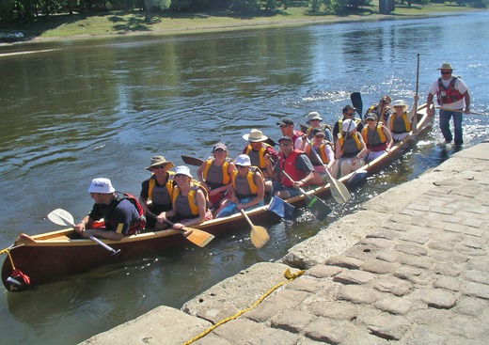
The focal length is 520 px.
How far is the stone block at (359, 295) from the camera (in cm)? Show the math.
Edges: (337, 291), (377, 298)
Actual size ≈ 36.1 cm
Size in pixels = √((377 - 337)² + (298 - 291)²) = 41 px
Depth = focal length × actual size / size in pixels = 520 × 36.1 / 41 = 457.9 cm
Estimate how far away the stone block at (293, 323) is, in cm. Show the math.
Edges: (270, 325), (315, 317)
Actual size ≈ 37.9 cm
Size in pixels = √((315 - 270)² + (325 - 317)²) = 46 px
Depth = focal length × actual size / size in pixels = 520 × 37.9 / 46 = 428.4 cm
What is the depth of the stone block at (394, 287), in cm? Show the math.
Edges: (375, 280), (410, 290)
Actual size ≈ 33.7 cm
Size in pixels = √((410 - 375)² + (290 - 280)²) = 36 px
Depth = focal length × actual size / size in pixels = 520 × 33.7 / 36 = 486.8 cm
